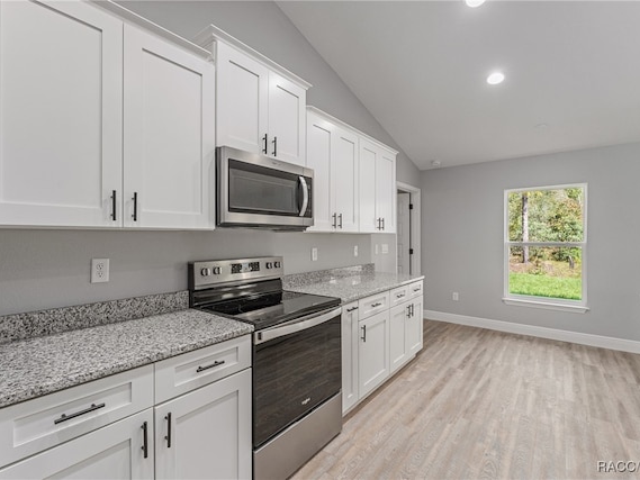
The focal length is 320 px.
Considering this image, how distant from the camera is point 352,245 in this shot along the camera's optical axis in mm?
3622

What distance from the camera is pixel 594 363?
11.3 feet

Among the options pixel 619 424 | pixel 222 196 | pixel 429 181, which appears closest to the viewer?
pixel 222 196

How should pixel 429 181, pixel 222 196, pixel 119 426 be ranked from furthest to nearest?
1. pixel 429 181
2. pixel 222 196
3. pixel 119 426

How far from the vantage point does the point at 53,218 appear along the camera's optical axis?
48.7 inches

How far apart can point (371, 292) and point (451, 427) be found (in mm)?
1098

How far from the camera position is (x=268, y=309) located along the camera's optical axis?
6.32ft

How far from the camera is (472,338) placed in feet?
13.9

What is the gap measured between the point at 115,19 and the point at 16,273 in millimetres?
1186

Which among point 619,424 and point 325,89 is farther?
point 325,89

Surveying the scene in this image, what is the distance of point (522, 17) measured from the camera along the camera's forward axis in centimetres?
246

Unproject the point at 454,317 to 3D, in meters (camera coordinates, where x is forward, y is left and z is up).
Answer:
(4.97, -2.09, -1.20)

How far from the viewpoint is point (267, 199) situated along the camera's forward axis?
2012 millimetres

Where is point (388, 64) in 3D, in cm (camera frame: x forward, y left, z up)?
(316, -68, 172)

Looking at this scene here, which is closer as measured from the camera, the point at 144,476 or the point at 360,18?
the point at 144,476

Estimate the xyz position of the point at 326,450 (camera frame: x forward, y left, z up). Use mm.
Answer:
(2062, -44, -1351)

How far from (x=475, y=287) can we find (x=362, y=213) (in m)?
2.69

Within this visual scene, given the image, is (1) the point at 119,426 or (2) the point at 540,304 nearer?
(1) the point at 119,426

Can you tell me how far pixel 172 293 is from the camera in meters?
1.91

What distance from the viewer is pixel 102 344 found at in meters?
1.31

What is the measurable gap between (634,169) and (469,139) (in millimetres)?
1816

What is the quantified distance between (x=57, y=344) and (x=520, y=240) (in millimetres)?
5018

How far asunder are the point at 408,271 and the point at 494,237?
1358 millimetres
